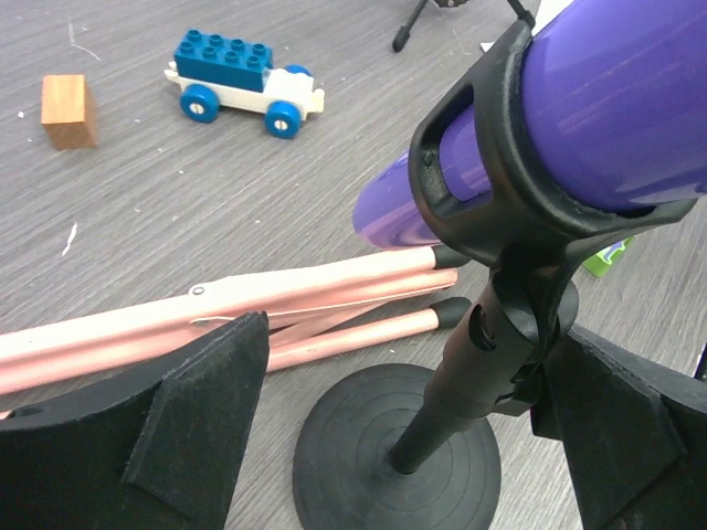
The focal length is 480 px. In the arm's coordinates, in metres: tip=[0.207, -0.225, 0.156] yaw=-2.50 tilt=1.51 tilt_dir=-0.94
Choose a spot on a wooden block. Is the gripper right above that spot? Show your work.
Wooden block: at (70, 110)
Spot straight below the gripper: (405, 324)
Offset right in the image ≈ -0.217 m
Offset up in the image ≈ 0.202 m
Image right, in the arm's axes = (cos(yaw), sin(yaw)) = (cos(-2.50), sin(-2.50)) = (-0.801, -0.598)
Image up, in the arm's axes = (-sin(yaw), cos(yaw)) = (0.598, -0.801)
Move = offset right × image right + offset up × image up = -0.217 × (-0.801, -0.598) + 0.202 × (0.598, -0.801) = (0.295, -0.032) m
Target = tip + move = (0.207, -0.225) + (0.295, -0.032) = (0.502, -0.257) m
Distance to move = √(0.295² + (-0.032)²) = 0.297 m
Lined up (within 0.02 m)? 0.297 ≥ 0.02, so no
